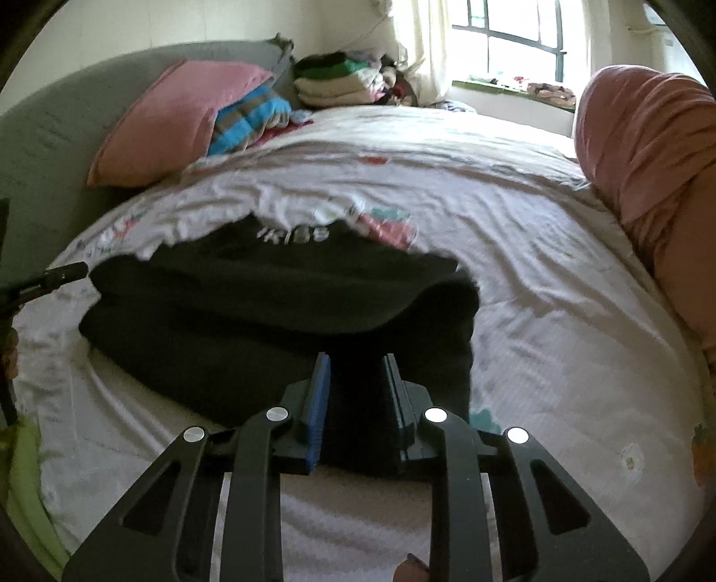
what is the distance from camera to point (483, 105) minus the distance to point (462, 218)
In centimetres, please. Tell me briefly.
Roughly 154.4 centimeters.
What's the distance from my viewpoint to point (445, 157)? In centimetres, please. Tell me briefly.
53.1 centimeters, roughly.
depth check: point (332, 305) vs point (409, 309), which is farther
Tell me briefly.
That would be point (332, 305).
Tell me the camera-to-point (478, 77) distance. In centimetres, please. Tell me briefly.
Somewhere near 181.2 centimeters.
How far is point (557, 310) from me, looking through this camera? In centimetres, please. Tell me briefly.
About 21.8 centimeters from the camera.
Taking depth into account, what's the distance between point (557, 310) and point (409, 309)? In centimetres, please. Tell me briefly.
They're about 17.6 centimeters apart.
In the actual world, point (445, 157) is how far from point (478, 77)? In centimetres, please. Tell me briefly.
Close to 239.3 centimeters.
